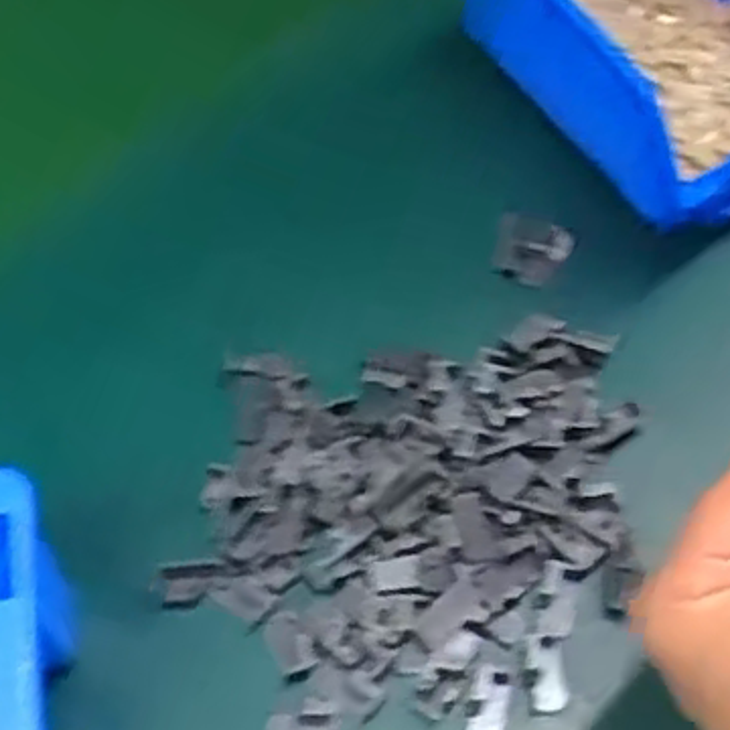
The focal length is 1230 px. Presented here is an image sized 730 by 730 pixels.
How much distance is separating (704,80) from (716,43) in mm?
16

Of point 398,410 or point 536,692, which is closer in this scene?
point 536,692

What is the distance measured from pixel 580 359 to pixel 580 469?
0.132 ft

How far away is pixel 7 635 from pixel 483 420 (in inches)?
6.44

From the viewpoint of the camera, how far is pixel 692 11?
0.467 m

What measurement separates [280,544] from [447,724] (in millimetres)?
73

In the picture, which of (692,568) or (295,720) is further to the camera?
(295,720)

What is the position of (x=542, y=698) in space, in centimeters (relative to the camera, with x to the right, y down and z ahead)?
(5.2, 9.8, 36.1)

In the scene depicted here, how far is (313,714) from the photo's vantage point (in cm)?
35.7

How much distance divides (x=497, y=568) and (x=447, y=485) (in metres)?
0.030

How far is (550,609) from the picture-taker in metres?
0.371

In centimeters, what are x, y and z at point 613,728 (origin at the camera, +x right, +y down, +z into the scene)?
(7.1, 10.4, 35.2)

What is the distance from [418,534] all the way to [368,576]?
0.020 m

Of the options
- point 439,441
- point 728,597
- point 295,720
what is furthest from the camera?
point 439,441

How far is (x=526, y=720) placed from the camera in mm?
357

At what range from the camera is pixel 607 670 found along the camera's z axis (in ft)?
1.194

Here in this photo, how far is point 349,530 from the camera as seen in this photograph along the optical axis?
379 millimetres

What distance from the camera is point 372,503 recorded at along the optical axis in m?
0.381

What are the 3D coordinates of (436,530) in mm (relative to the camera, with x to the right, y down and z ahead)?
(22, 51, 380)

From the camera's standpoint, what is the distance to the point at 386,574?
0.373 meters

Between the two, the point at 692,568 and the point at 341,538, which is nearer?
the point at 692,568

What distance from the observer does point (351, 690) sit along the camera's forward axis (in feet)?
1.174

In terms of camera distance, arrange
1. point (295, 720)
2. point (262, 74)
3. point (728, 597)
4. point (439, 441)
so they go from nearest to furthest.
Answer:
point (728, 597)
point (295, 720)
point (439, 441)
point (262, 74)
